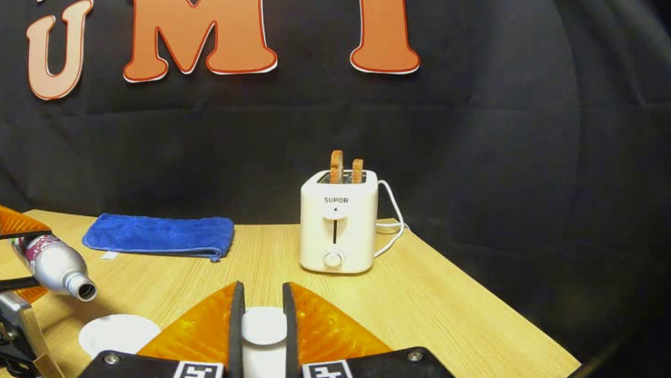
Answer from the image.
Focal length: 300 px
Query: For this image, determine the depth of point (338, 104).
[a] 406 mm
[b] 573 mm
Result: [b]
Query: How far does point (321, 131) sit from point (412, 18)?
[a] 632 mm
[b] 193 mm
[c] 349 mm
[d] 107 mm
Result: [c]
Query: distance point (464, 88) and point (301, 86)
[a] 228 mm
[b] 581 mm
[c] 364 mm
[d] 926 mm
Result: [c]
Query: Camera-to-point (412, 18) range?
[a] 507 mm
[b] 997 mm
[c] 257 mm
Result: [a]
